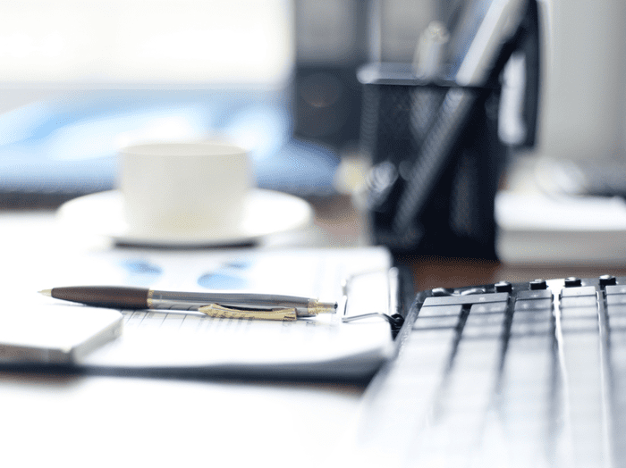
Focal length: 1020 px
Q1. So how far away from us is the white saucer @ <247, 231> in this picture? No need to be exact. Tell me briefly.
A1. The estimated depth of the white saucer @ <247, 231> from the camera is 57 cm.

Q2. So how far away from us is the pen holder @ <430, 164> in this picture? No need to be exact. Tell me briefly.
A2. The estimated depth of the pen holder @ <430, 164> from the camera is 58 cm.

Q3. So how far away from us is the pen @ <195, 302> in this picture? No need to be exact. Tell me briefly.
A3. The estimated depth of the pen @ <195, 302> from the camera is 45 cm.

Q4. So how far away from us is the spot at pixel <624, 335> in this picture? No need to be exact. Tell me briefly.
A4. The estimated depth of the spot at pixel <624, 335> from the camera is 38 cm.

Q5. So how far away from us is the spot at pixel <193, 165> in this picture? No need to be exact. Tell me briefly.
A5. The estimated depth of the spot at pixel <193, 165> from the camera is 57 cm.

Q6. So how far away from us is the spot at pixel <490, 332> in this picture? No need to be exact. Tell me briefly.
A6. The estimated depth of the spot at pixel <490, 332> from the camera is 40 cm.

